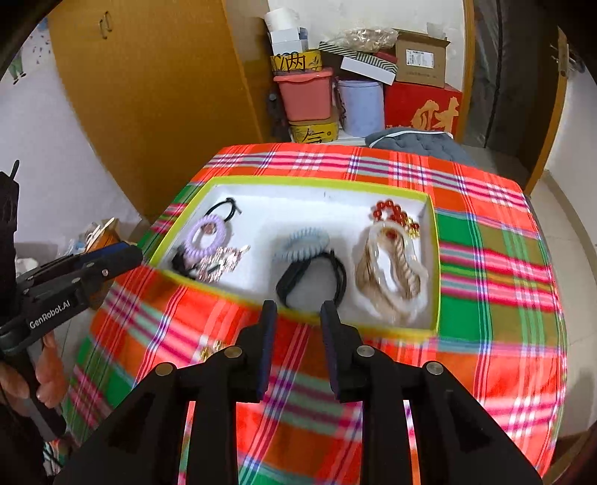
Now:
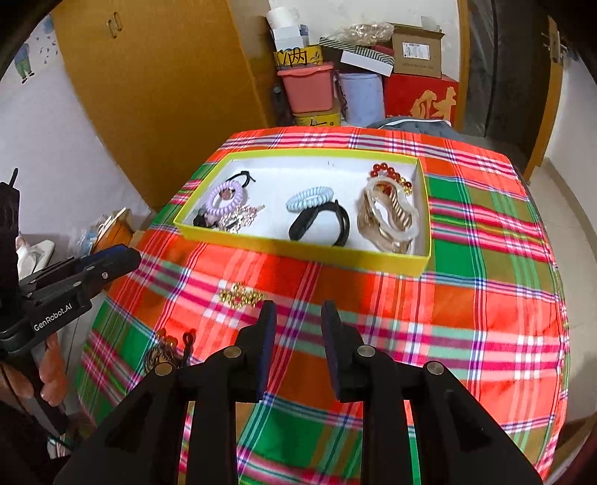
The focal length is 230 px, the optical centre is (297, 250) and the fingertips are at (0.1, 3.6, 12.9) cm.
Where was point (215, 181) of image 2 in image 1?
[197, 212]
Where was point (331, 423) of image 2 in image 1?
out of view
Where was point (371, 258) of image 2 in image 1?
[370, 331]
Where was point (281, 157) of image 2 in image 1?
[271, 185]
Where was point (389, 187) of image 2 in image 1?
[394, 234]
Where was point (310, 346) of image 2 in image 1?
[298, 420]
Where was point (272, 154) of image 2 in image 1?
[261, 182]
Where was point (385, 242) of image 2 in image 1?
[387, 308]
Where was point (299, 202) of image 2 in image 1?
[289, 252]
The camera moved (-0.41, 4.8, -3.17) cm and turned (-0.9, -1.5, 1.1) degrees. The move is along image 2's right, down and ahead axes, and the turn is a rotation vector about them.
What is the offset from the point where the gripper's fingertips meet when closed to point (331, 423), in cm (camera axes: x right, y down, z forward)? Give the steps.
Match in image 1: out of view, so can't triangulate
Depth: about 13.5 cm
Right of the camera: about 2.6 cm
Down from the camera: about 12.9 cm
From the fingertips = (right, down, depth) - fingertips = (2.6, 12.9, 13.5) - (0.1, 3.6, 12.9) = (2.5, 9.3, 0.6) cm
Is that point where the fingertips would close? no
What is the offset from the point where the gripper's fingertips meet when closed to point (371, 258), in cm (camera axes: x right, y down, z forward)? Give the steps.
Match in image 1: (370, 331)
Lens distortion: too large to triangulate
Depth: about 18.6 cm
Right of the camera: about 6.2 cm
Down from the camera: about 0.6 cm
From the fingertips = (right, down, depth) - fingertips = (6.2, 0.6, 18.6) - (0.1, 3.6, 12.9) = (6.1, -3.0, 5.7) cm
Is that point where the fingertips would close? no
